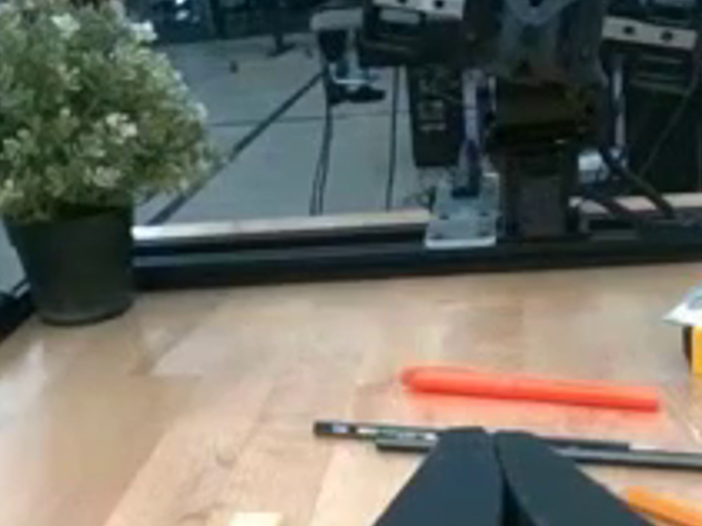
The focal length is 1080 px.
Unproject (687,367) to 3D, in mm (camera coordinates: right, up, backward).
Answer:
(182, -57, -573)

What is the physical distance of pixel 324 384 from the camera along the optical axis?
0.61 meters

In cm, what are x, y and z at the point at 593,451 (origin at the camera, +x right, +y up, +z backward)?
(11.2, -8.7, -49.0)

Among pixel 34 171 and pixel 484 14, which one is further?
pixel 34 171

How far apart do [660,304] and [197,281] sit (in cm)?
33.1

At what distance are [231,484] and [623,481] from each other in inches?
7.11

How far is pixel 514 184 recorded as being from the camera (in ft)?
2.47

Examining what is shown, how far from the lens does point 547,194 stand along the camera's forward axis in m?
0.75

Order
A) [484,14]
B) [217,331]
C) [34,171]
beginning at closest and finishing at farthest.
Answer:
[484,14]
[34,171]
[217,331]

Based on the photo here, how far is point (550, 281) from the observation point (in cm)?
72.8

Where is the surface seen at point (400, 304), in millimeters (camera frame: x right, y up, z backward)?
(34, -28, -715)

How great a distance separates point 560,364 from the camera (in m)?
0.60

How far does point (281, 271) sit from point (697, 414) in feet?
1.15

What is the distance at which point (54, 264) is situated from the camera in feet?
2.38

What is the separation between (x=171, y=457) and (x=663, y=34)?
33.9 cm

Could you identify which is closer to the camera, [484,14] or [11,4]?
[484,14]

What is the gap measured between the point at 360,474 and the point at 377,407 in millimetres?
74

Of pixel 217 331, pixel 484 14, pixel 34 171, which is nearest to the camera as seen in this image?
pixel 484 14

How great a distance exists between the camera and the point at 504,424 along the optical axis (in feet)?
1.75

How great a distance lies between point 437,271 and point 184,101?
0.21 m

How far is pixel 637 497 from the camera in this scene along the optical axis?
449 millimetres

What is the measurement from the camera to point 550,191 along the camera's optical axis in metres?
0.75
